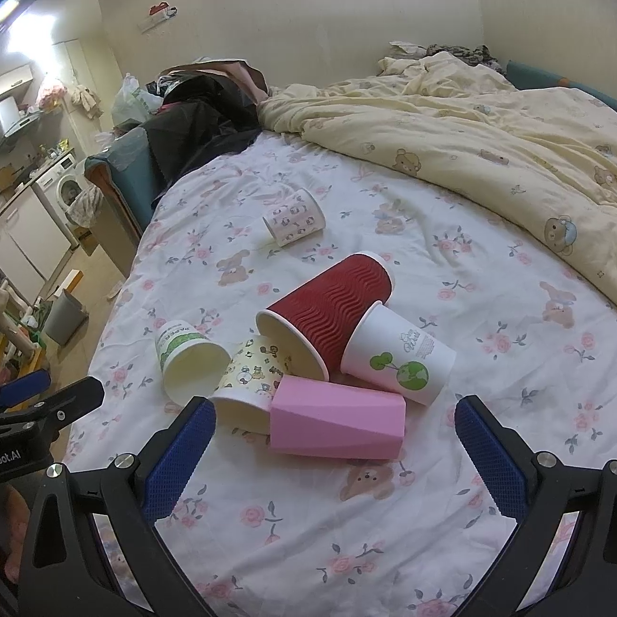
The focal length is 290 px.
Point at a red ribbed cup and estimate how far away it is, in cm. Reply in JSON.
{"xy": [323, 309], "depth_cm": 23.8}
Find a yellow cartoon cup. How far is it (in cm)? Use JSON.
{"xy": [242, 399], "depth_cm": 20.4}
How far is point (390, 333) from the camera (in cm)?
22.2
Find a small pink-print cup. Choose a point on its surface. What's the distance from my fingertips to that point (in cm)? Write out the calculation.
Where the fingertips would meet: at (337, 396), depth ≈ 12.9 cm
Small pink-print cup: at (300, 217), depth ≈ 37.8 cm
Ahead = object depth - fingertip depth = 37.8 - 12.9 = 24.9 cm
Right of the fingertips ≈ -4.8 cm
Down from the fingertips ≈ -17.0 cm
Total distance = sqrt(ahead^2 + right^2 + down^2) = sqrt(24.9^2 + (-4.8)^2 + (-17.0)^2) = 30.5 cm
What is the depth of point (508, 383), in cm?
23.3
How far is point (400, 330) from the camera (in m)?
0.22
